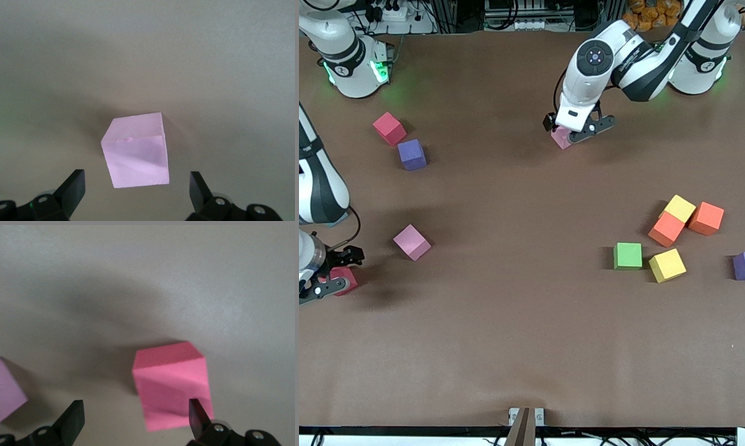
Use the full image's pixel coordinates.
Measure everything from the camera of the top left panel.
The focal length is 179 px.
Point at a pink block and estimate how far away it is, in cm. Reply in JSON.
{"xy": [136, 149], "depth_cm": 16.9}
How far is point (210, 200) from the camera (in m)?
0.107
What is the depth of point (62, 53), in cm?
20.1
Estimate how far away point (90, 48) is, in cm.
19.8
